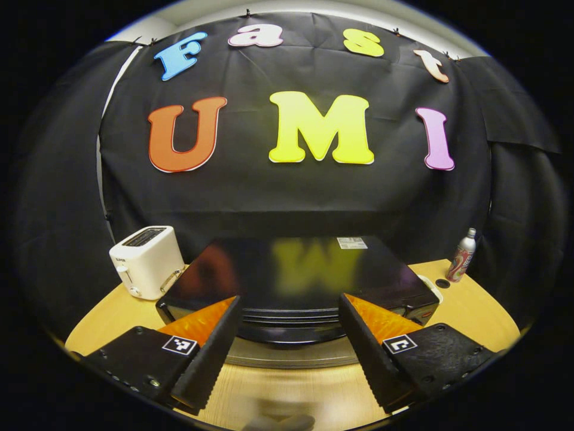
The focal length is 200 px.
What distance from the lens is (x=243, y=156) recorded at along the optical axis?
507mm

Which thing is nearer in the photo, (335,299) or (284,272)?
(335,299)

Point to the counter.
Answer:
(469, 310)

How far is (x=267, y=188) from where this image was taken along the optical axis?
523mm

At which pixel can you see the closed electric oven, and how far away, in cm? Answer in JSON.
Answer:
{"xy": [296, 281], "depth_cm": 20.0}

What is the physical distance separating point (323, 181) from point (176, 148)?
46.6 centimetres

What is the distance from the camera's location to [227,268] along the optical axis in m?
0.23

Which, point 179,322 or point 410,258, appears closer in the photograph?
point 179,322

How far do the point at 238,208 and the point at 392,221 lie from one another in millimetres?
479

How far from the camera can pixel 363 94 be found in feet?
1.59

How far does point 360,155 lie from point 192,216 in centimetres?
54.6

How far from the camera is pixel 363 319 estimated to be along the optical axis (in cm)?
9.3

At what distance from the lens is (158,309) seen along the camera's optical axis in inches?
5.62

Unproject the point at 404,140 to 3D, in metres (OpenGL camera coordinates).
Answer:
(0.388, 0.288, -0.504)

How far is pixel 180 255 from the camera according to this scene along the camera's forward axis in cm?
49.2

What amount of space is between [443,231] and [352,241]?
0.56 metres

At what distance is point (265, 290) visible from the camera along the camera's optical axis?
0.608 ft

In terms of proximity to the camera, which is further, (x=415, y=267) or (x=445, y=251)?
(x=445, y=251)

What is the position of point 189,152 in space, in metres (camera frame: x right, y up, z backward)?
(-0.296, 0.217, -0.495)
